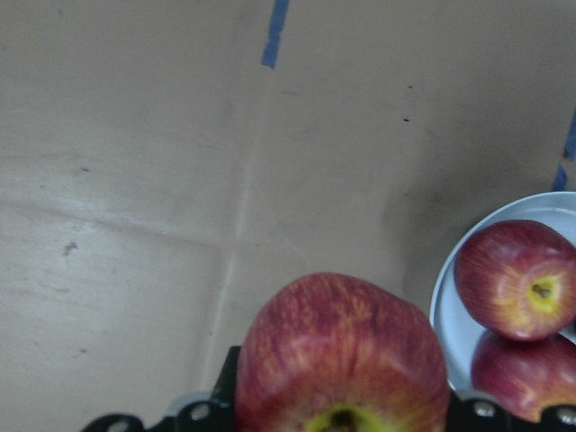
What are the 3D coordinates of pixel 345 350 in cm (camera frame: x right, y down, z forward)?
(1.5, 3.9, 11.7)

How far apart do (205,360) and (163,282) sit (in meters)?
0.072

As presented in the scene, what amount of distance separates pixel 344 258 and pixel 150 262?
0.493 feet

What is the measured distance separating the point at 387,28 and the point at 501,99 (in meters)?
0.102

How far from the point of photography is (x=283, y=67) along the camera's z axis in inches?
12.08

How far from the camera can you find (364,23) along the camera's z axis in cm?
30.4

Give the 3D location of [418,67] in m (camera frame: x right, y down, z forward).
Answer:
(0.093, -0.109, 0.309)

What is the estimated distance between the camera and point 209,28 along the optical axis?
302mm

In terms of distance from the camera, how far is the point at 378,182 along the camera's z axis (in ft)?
1.046

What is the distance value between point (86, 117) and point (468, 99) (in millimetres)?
285

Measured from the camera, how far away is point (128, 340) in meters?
0.329

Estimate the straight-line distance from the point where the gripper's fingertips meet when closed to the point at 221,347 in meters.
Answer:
0.191

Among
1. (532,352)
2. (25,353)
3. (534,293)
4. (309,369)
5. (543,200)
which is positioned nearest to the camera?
(309,369)

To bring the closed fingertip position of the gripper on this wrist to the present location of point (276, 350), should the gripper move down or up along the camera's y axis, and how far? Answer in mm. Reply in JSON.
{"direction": "up", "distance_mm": 20}

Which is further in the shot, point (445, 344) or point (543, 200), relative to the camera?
point (445, 344)

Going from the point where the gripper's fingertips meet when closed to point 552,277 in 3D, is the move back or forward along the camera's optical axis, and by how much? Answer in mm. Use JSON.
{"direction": "forward", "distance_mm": 95}

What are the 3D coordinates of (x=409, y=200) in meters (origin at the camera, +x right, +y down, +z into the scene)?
(0.089, -0.010, 0.321)

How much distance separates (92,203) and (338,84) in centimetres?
20.7

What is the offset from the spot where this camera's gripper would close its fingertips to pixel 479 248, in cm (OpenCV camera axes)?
(11.2, -3.6, 11.5)

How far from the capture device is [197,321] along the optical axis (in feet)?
1.079

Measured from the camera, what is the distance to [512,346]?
0.948 ft

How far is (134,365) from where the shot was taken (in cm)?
33.2

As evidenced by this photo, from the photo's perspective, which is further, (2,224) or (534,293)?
(2,224)

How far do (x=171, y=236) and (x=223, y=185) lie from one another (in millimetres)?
56

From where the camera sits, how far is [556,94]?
1.031ft

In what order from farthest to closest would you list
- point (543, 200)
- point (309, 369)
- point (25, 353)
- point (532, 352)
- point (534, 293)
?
1. point (25, 353)
2. point (543, 200)
3. point (532, 352)
4. point (534, 293)
5. point (309, 369)
